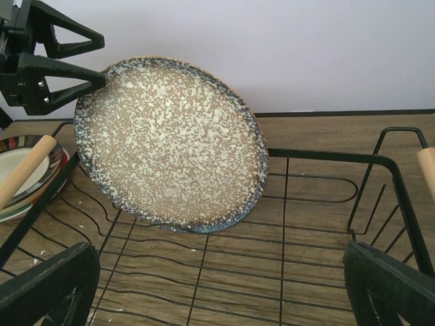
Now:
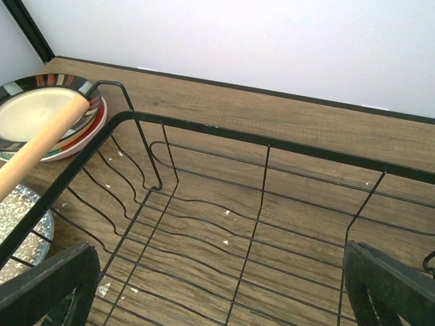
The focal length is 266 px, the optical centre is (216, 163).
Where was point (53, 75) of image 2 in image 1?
[13, 138]
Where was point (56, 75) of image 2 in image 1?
[17, 137]
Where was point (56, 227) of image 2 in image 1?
hidden
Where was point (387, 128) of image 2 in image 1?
[313, 126]
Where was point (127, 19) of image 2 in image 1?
hidden
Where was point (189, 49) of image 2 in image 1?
hidden
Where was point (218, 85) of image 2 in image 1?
hidden
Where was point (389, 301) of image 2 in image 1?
on the gripper
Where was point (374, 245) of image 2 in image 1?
[315, 223]
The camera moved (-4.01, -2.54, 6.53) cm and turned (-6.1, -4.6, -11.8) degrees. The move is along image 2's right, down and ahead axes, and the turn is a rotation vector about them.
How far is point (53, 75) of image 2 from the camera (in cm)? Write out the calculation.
Match in image 1: (13, 138)
Lens distortion: small
Corrected for the turn = (13, 138) rotated by (6.1, 4.6, 11.8) degrees = (52, 74)
Disparity in x = 52 − 53 = -1 px, too small to triangulate
Depth ≈ 54.5 cm
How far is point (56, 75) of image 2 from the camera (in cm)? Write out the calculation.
Match in image 1: (17, 137)
Lens distortion: small
Corrected for the turn = (17, 137) rotated by (6.1, 4.6, 11.8) degrees = (56, 73)
Disparity in y = 73 − 75 = -2 px, too small to triangulate
Depth ≈ 54.6 cm
